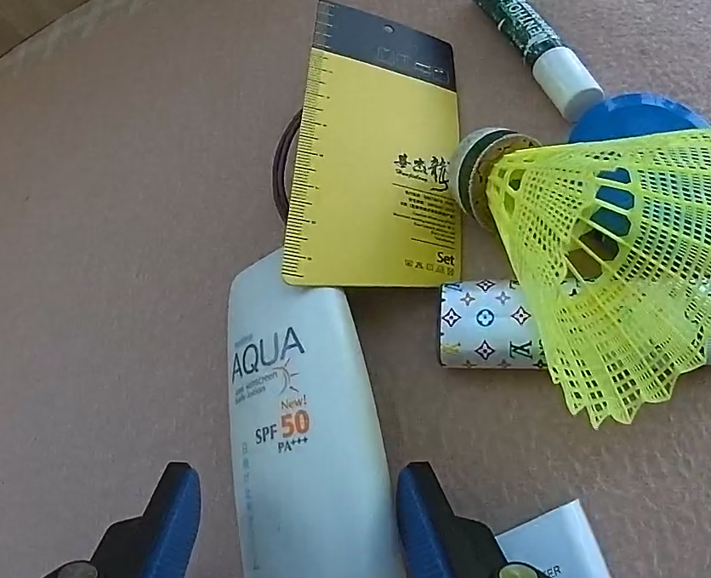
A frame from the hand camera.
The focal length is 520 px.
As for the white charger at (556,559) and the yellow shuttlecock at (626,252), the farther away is the yellow shuttlecock.
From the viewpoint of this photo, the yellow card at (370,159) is one hundred forty-seven millimetres away.
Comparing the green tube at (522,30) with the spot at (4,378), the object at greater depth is the spot at (4,378).
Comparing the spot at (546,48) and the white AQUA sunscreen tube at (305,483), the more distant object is the spot at (546,48).
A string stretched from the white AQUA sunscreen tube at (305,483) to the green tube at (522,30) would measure one hundred forty-seven millimetres.
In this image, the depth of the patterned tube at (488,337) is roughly one hundred twenty-six millimetres.
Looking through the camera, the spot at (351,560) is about one hundred three millimetres away.
